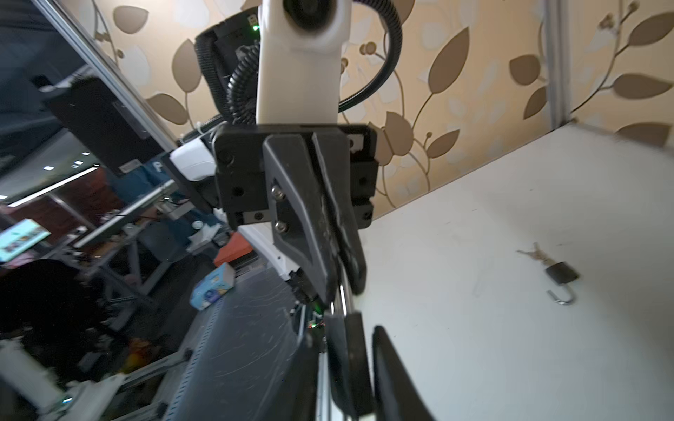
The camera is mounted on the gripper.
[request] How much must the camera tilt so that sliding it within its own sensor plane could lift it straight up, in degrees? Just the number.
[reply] 28
